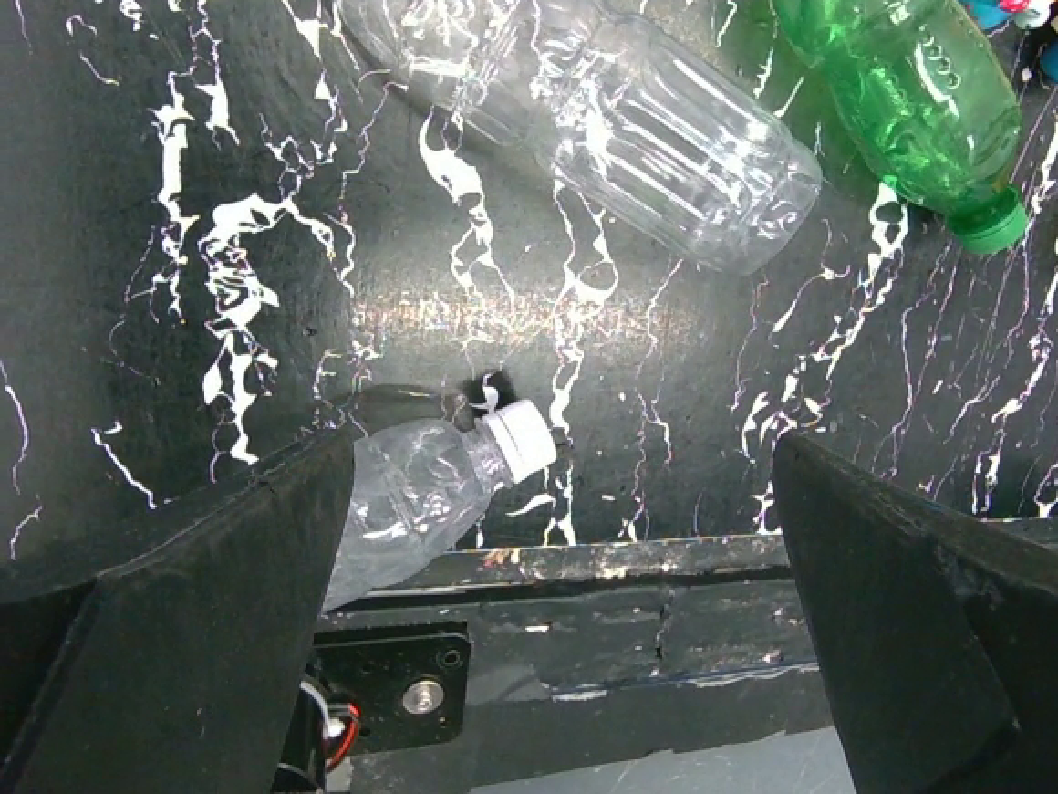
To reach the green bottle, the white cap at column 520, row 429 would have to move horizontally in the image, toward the right.
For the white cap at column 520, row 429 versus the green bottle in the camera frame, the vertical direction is down.
